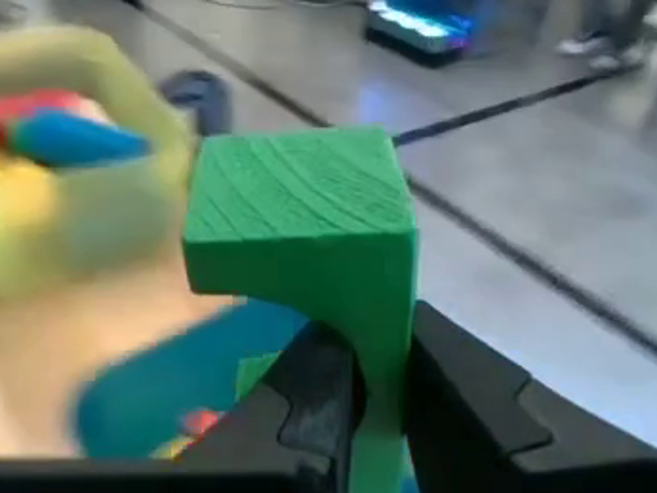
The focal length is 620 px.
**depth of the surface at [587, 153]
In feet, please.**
8.2 ft.

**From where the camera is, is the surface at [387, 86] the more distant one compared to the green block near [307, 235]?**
Yes.

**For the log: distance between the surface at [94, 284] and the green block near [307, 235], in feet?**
0.9 ft.

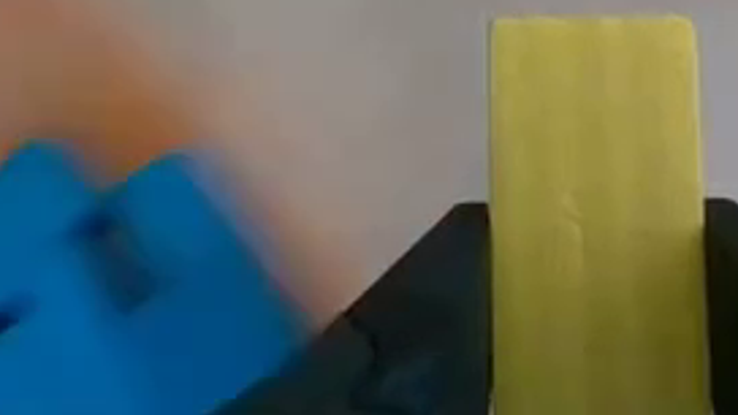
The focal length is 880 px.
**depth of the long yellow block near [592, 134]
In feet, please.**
0.3 ft.

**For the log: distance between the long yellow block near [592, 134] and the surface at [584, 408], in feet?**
0.1 ft.

